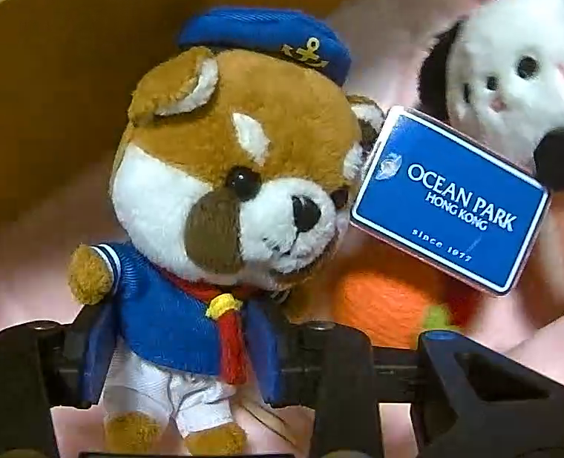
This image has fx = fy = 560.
<question>Which one is more in the foreground, the spot at (469, 420) or the spot at (230, 278)?</question>
<answer>The spot at (469, 420).</answer>
<question>How much distance separates the camera from the spot at (376, 70)?</question>
<answer>Approx. 233 millimeters.</answer>
<question>How far away does the sailor red panda plush at (227, 196) sit from the point where this was shot?</question>
<answer>Approx. 125 millimeters.</answer>
<question>Judging by depth only, is the spot at (19, 35) nearer to the viewer than the spot at (299, 66)? True or false?</question>
<answer>True.</answer>
<question>The spot at (365, 184) further away than the spot at (388, 79)? True or false?</question>
<answer>False.</answer>
<question>How far is the spot at (230, 278) from the sailor red panda plush at (227, 196)?</question>
<answer>Approx. 20 millimeters.</answer>
